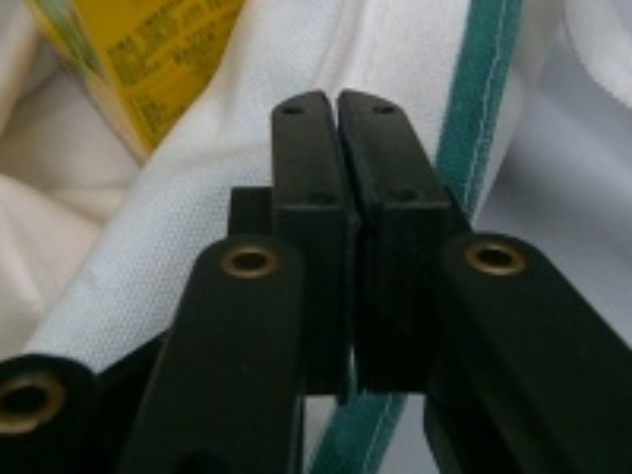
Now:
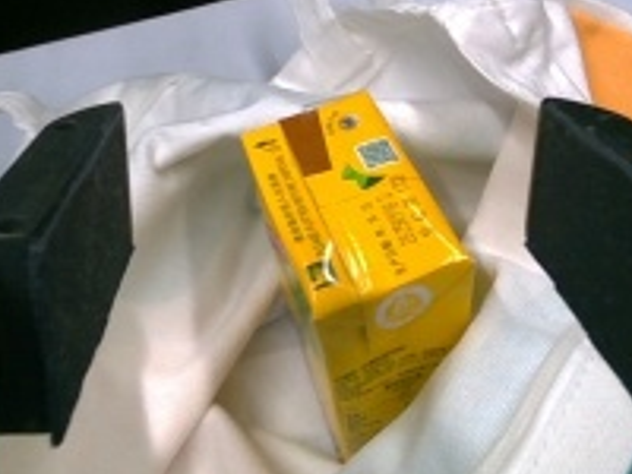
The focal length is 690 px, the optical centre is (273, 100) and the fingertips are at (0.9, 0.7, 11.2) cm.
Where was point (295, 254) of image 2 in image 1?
out of view
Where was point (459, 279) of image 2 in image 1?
out of view
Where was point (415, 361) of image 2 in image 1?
[202, 17]
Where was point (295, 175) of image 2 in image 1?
out of view
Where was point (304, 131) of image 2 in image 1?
out of view
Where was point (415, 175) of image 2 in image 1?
out of view
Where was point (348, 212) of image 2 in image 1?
out of view
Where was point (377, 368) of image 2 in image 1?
[158, 30]
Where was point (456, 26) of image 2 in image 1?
out of view
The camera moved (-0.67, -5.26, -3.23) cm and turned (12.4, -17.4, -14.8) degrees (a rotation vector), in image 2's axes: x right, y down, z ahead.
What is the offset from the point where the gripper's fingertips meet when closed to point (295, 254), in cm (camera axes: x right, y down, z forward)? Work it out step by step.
Same point in image 1: out of view, so can't triangulate
Depth ≈ 16.5 cm
Right of the camera = (x − centre x) × depth ÷ focal length = (295 − 273) × 16.5 ÷ 690 = 0.5 cm
Down from the camera = (y − centre y) × depth ÷ focal length = (254 − 100) × 16.5 ÷ 690 = 3.7 cm
From the fingertips = (right, down, depth) − fingertips = (0.5, 3.7, 16.5) − (0.9, 0.7, 11.2) = (-0.4, 3.0, 5.3) cm
Would the fingertips close on that exact spot? no
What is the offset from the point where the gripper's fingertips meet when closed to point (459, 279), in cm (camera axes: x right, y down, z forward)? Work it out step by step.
Same point in image 1: out of view, so can't triangulate
Depth ≈ 16.1 cm
Right of the camera = (x − centre x) × depth ÷ focal length = (459 − 273) × 16.1 ÷ 690 = 4.3 cm
Down from the camera = (y − centre y) × depth ÷ focal length = (279 − 100) × 16.1 ÷ 690 = 4.2 cm
From the fingertips = (right, down, depth) − fingertips = (4.3, 4.2, 16.1) − (0.9, 0.7, 11.2) = (3.4, 3.5, 4.9) cm
Would the fingertips close on that exact spot? no
